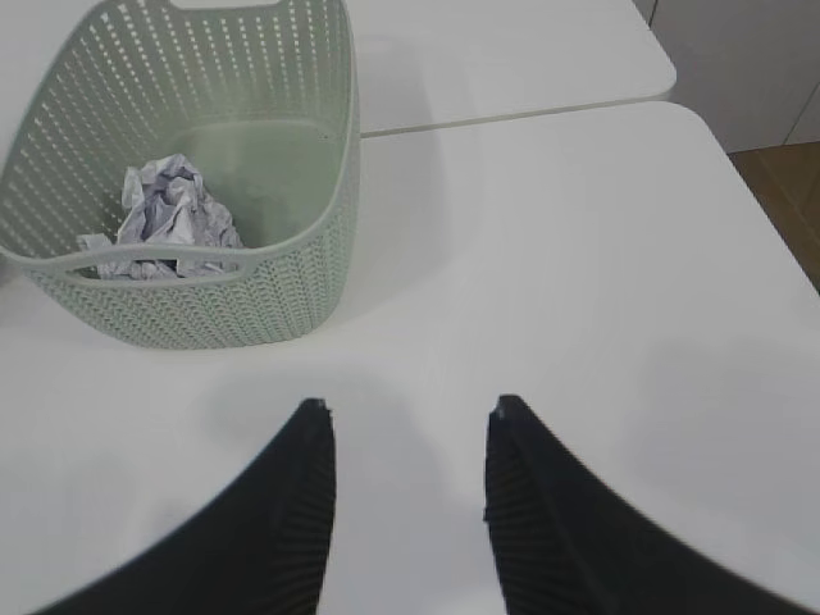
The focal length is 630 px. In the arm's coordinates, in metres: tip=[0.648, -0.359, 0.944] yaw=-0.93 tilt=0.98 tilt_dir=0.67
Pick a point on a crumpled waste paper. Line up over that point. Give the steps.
Crumpled waste paper: at (167, 213)
Going straight down, the gripper lands at: (419, 555)
Gap right in the picture ≈ -0.125 m
Gap up in the picture ≈ 0.165 m
Picture right, in the arm's axes = (cos(yaw), sin(yaw)) = (cos(-0.93), sin(-0.93)) = (0.598, -0.802)
Picture up, in the arm's axes = (-sin(yaw), cos(yaw)) = (0.802, 0.598)
Move = gap right * picture right + gap up * picture up = -0.125 * (0.598, -0.802) + 0.165 * (0.802, 0.598) = (0.058, 0.199) m
New position = tip + move = (0.648, -0.359) + (0.058, 0.199) = (0.706, -0.160) m
Distance to move = sqrt(0.058^2 + 0.199^2) = 0.207 m
Lined up before moving (within 0.02 m)? 0.207 >= 0.02, so no
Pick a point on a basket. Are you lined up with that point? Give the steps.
Basket: at (194, 308)
Going straight down, the gripper lands at: (419, 555)
Gap right in the picture ≈ -0.095 m
Gap up in the picture ≈ 0.096 m
Picture right, in the arm's axes = (cos(yaw), sin(yaw)) = (cos(-0.93), sin(-0.93)) = (0.598, -0.802)
Picture up, in the arm's axes = (-sin(yaw), cos(yaw)) = (0.802, 0.598)
Move = gap right * picture right + gap up * picture up = -0.095 * (0.598, -0.802) + 0.096 * (0.802, 0.598) = (0.020, 0.134) m
New position = tip + move = (0.648, -0.359) + (0.020, 0.134) = (0.668, -0.225) m
Distance to move = sqrt(0.020^2 + 0.134^2) = 0.135 m
Lined up (within 0.02 m)? 0.135 >= 0.02, so no
